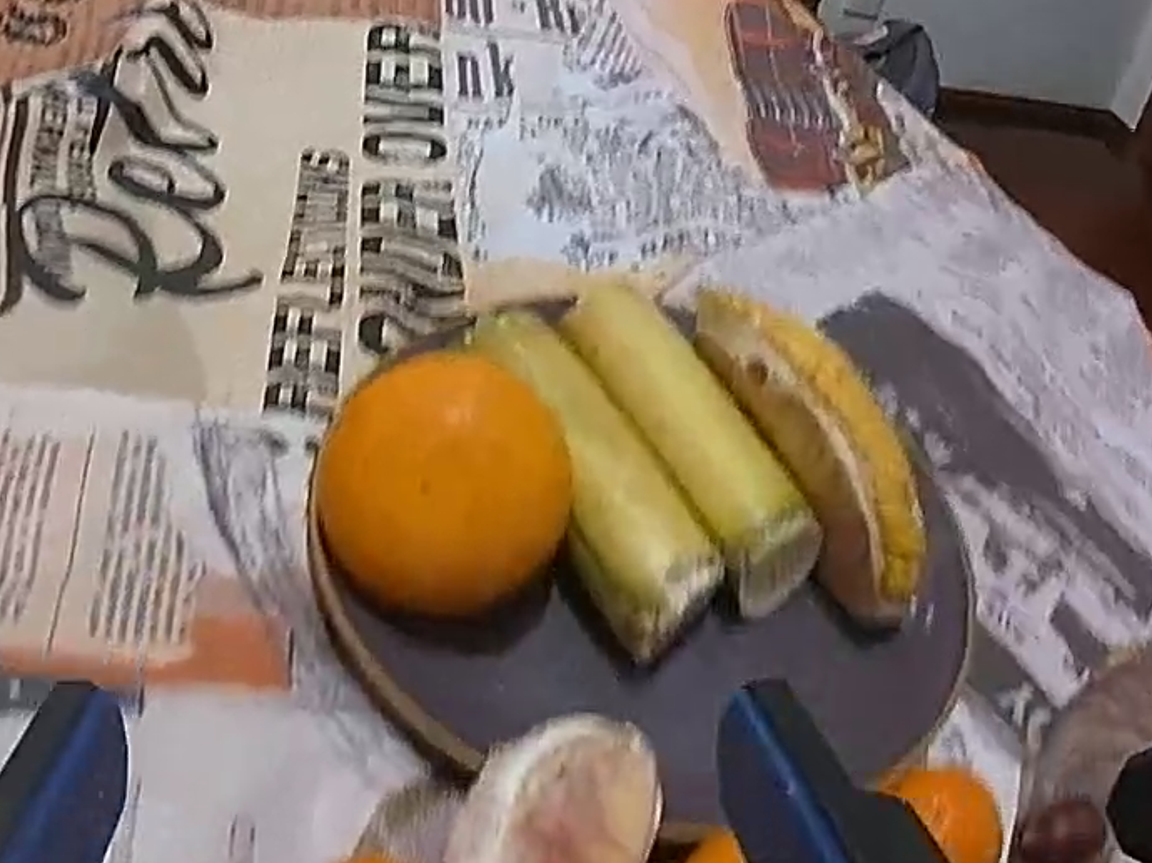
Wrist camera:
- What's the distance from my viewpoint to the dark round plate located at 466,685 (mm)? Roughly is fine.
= 253
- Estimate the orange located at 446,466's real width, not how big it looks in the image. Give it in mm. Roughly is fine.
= 65
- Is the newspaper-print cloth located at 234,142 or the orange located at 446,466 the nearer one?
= orange
